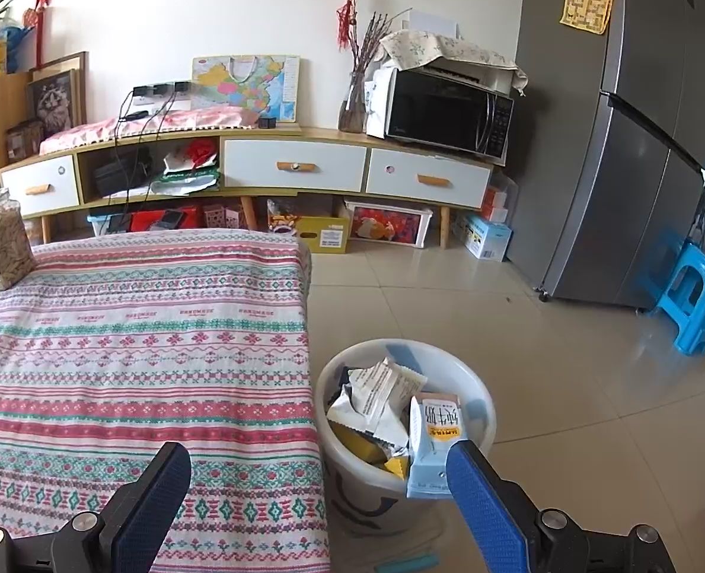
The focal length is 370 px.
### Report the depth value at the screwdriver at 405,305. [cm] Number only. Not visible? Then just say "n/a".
n/a

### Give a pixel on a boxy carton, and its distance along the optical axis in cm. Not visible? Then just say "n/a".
432,444, 25.8 centimetres

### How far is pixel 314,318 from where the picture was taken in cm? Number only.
95.6

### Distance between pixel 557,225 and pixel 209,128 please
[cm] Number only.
124.1

